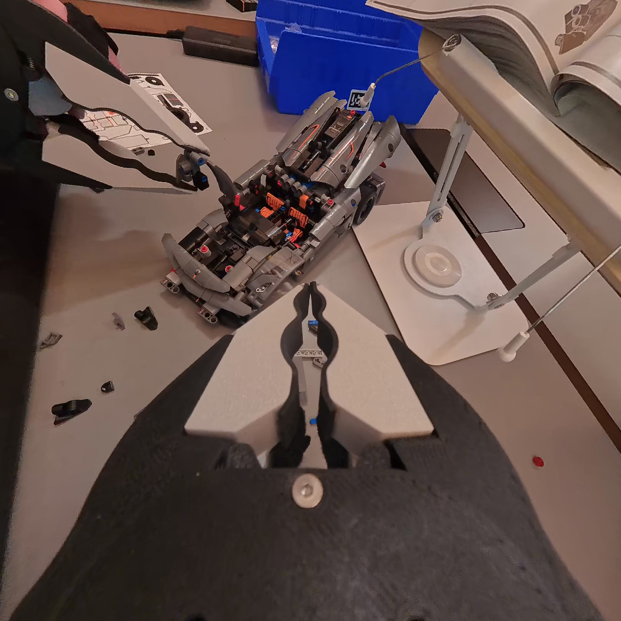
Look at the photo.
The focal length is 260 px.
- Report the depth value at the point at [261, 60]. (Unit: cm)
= 43.9
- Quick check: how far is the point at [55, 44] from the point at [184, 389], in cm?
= 22.5
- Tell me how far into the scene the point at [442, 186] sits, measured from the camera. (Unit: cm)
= 30.8
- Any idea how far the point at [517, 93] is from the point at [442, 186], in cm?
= 14.5
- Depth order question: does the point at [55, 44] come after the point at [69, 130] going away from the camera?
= no
